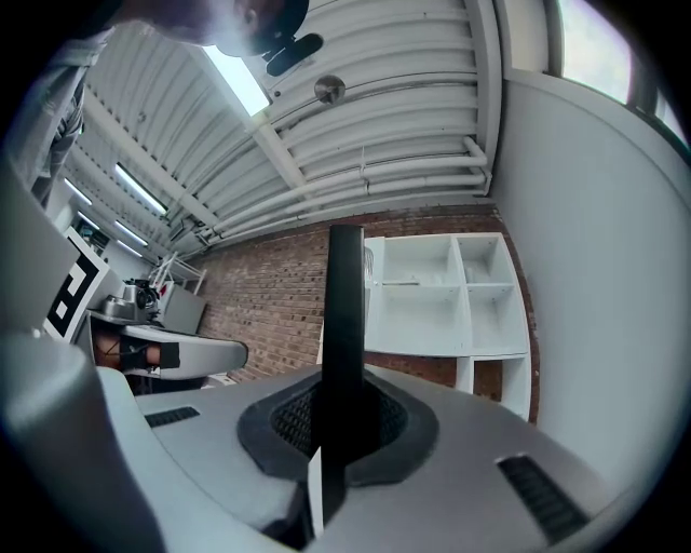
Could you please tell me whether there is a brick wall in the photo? Yes, there is a brick wall in the background.
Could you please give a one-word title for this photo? Workshop
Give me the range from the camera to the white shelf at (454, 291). 0.75 m
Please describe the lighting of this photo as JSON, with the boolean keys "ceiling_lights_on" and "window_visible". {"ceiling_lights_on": true, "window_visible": true}
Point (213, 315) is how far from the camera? 1.75 m
